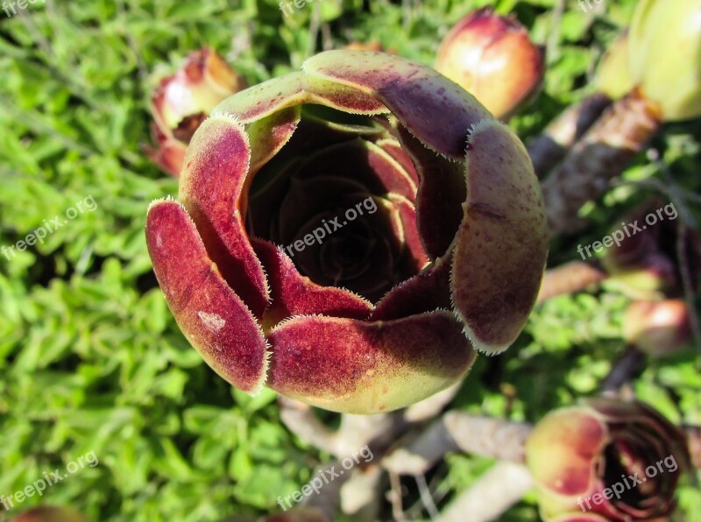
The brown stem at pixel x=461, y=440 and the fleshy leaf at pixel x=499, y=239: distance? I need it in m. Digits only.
0.114
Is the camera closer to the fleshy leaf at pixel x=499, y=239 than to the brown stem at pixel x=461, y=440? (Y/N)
Y.
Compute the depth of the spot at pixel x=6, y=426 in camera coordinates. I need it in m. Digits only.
0.303
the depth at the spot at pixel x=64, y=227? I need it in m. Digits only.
0.304
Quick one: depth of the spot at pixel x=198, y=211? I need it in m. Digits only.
0.174
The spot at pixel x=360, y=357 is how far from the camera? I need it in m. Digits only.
0.168
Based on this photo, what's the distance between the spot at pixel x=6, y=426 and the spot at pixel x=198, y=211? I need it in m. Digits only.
0.171
